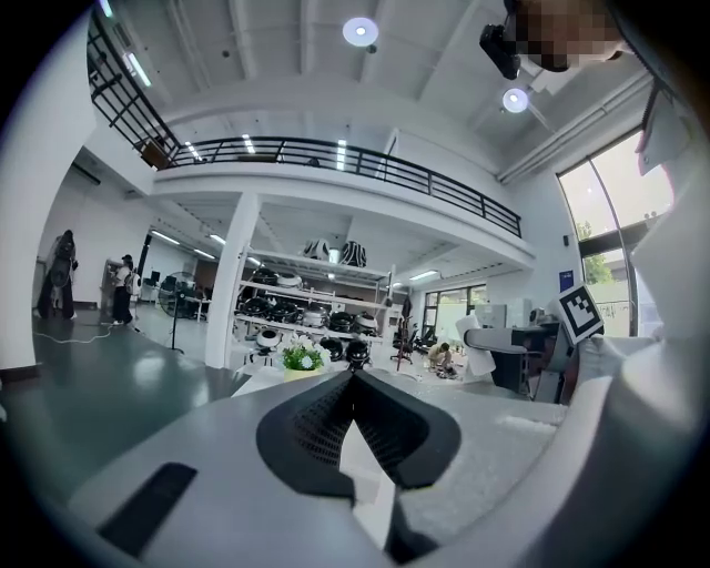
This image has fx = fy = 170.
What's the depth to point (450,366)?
3943 mm.
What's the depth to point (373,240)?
3382 mm.
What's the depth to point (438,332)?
5477 mm.
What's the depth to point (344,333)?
2025 mm.
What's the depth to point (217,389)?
1243 mm.
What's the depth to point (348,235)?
3206 mm.
